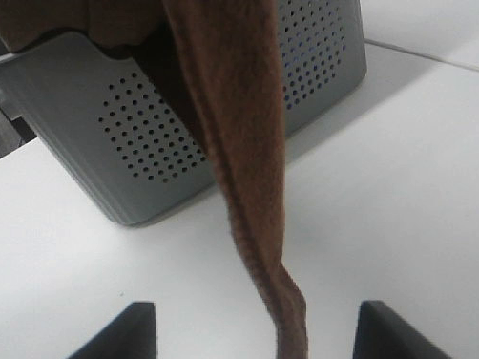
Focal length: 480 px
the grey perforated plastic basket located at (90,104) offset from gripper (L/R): 0.114 m left.
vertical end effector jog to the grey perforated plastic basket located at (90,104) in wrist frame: 0.022 m up.
